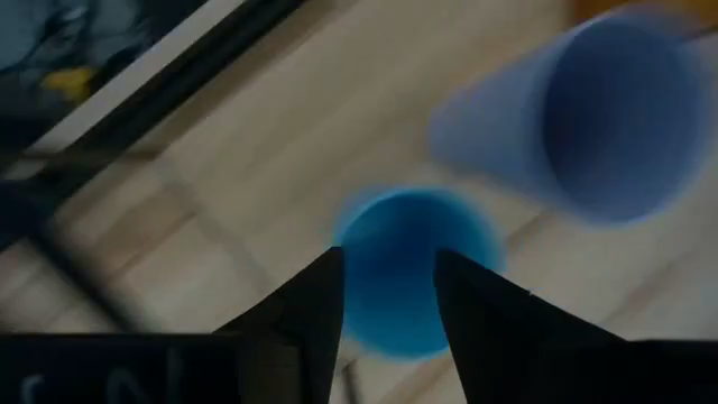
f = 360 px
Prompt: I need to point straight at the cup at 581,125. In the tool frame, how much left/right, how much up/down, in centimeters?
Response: 9.8 cm to the right and 3.2 cm up

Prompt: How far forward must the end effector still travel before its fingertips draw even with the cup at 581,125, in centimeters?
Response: 8.5 cm

